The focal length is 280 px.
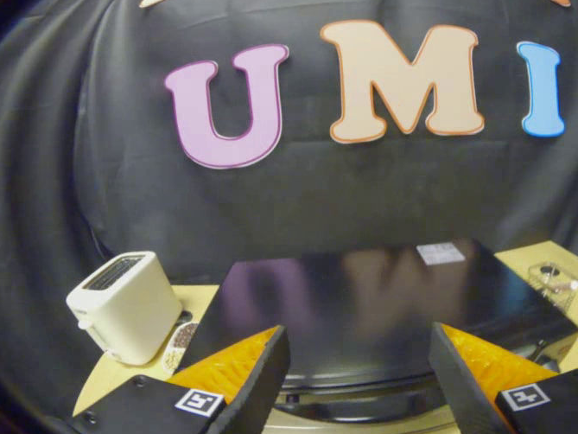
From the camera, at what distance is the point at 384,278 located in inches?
10.41

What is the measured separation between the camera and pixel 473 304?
0.623ft

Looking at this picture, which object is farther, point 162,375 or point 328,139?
point 328,139

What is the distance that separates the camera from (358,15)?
0.45 metres

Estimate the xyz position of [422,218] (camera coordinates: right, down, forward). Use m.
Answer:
(0.305, 0.003, 0.598)

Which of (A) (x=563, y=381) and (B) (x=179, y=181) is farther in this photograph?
(B) (x=179, y=181)

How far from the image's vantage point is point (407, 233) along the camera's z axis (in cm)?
61.7

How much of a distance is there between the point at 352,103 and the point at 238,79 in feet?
0.84

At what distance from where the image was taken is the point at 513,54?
0.41 m

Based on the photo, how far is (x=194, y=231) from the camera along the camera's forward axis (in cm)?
70.0

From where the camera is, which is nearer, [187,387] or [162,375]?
[187,387]

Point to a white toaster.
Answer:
[122,305]

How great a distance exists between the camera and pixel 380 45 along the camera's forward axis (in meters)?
0.46

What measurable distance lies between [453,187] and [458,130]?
0.504 feet

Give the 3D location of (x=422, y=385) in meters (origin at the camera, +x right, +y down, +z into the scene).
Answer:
(0.076, 0.125, 0.136)

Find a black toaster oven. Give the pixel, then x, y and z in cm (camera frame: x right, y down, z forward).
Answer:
(365, 305), at (6.4, 8.9, 22.9)

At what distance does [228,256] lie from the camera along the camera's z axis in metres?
0.71

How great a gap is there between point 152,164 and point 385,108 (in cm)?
57.1

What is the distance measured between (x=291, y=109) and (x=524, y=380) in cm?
59.7

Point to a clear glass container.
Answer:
(554, 282)
